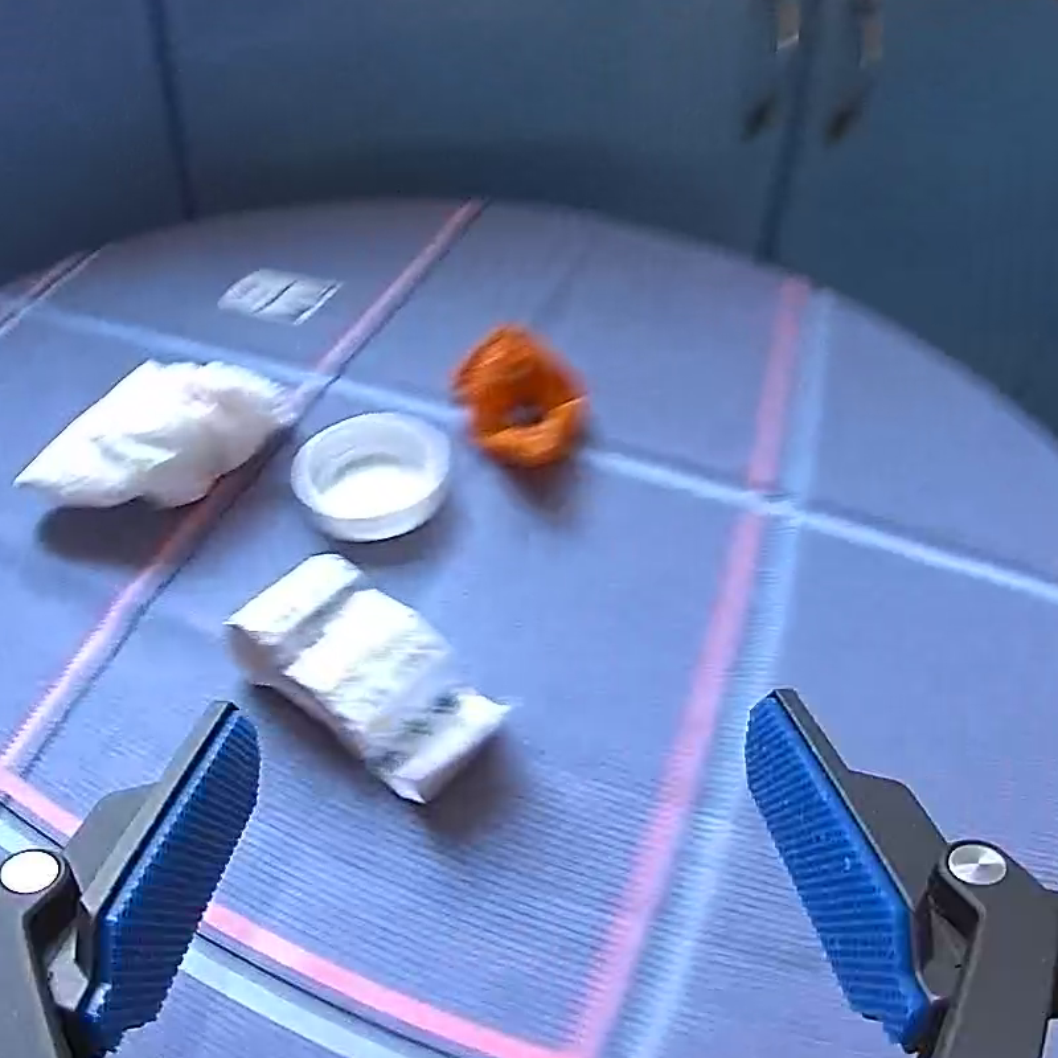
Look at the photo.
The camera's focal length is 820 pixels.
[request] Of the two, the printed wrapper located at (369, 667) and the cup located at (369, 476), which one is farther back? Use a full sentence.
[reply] Between the printed wrapper located at (369, 667) and the cup located at (369, 476), the one lying at greater depth is the cup.
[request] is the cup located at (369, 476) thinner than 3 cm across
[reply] no
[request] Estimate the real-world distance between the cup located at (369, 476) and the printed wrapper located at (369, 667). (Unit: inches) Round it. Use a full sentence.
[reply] The actual distance between the cup located at (369, 476) and the printed wrapper located at (369, 667) is close to 3 in.
